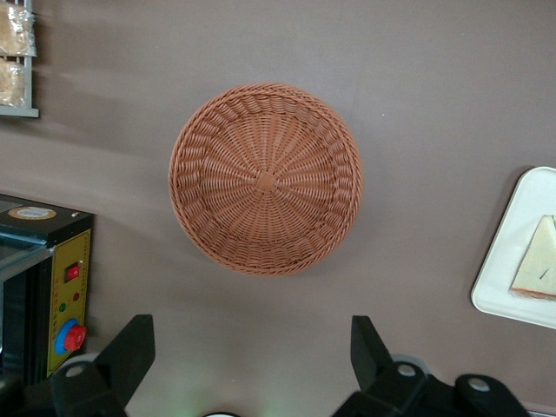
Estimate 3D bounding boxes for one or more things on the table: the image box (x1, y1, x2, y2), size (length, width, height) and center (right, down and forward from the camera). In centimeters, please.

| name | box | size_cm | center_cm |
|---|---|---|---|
| round wicker basket | [169, 83, 362, 275] | [28.3, 28.2, 5.8] | [-1.8, -4.1, 53.4] |

